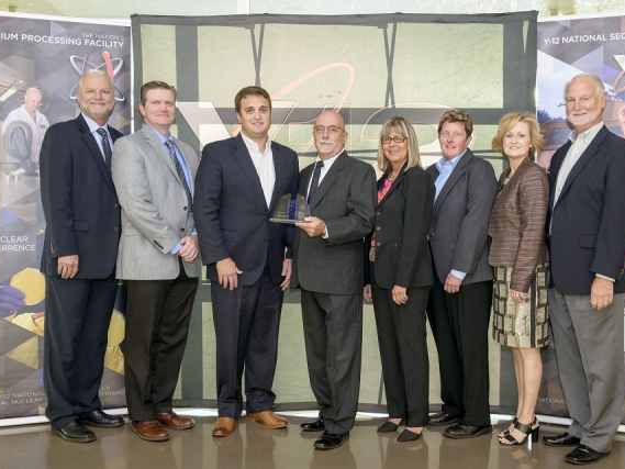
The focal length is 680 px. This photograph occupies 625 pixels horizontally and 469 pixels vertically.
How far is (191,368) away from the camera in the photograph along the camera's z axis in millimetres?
4865

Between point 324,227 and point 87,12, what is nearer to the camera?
point 324,227

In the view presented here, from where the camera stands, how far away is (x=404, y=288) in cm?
392

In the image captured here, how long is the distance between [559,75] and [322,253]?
6.79ft

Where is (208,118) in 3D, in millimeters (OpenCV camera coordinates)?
(-741, -827, 4819)

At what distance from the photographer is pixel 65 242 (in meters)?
4.00

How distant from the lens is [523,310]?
12.8 ft

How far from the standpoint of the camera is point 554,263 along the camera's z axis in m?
3.83

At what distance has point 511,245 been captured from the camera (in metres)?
3.90

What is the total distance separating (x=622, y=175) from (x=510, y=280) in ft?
2.75

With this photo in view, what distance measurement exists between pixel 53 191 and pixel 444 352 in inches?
102

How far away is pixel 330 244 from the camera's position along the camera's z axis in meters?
3.90

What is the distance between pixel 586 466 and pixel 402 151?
2.06 m

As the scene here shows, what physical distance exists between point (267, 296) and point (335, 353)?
1.95ft

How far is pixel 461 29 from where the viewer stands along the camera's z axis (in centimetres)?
470

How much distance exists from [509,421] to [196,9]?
364 centimetres

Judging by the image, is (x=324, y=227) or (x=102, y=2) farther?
(x=102, y=2)

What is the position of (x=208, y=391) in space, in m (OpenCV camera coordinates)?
(-0.75, 1.13, 4.87)

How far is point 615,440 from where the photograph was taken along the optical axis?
423cm

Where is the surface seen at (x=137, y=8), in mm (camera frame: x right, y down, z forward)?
(-1243, -1612, 4841)
